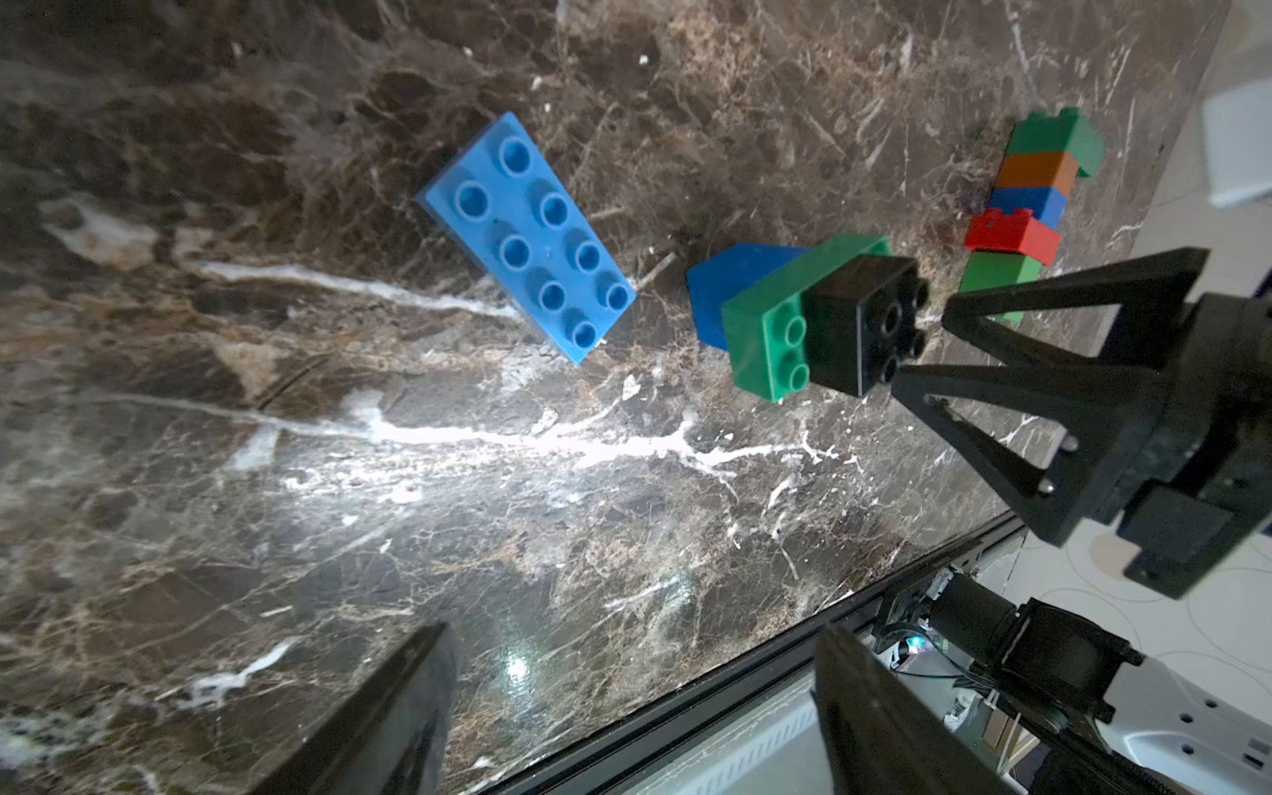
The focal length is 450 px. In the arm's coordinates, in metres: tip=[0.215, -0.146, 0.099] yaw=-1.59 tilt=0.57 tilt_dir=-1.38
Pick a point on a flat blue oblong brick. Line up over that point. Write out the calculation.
Flat blue oblong brick: pixel (527, 236)
Going straight down, the gripper lands at: (500, 464)
Gap right in the image ~ 0.010 m
Gap up in the image ~ 0.076 m
Image right, in the arm's axes = (cos(yaw), sin(yaw)) = (cos(-1.59), sin(-1.59)) = (-0.019, -1.000)
Image up, in the arm's axes = (-sin(yaw), cos(yaw)) = (1.000, -0.019)
Move = gap right * image right + gap up * image up = 0.010 * (-0.019, -1.000) + 0.076 * (1.000, -0.019) = (0.076, -0.011) m
Goal = tip + move = (0.215, -0.146) + (0.076, -0.011) = (0.291, -0.157) m
Distance to move = sqrt(0.076**2 + (-0.011)**2) = 0.077 m
Lined up before the move (within 0.02 m)? 0.077 >= 0.02, so no
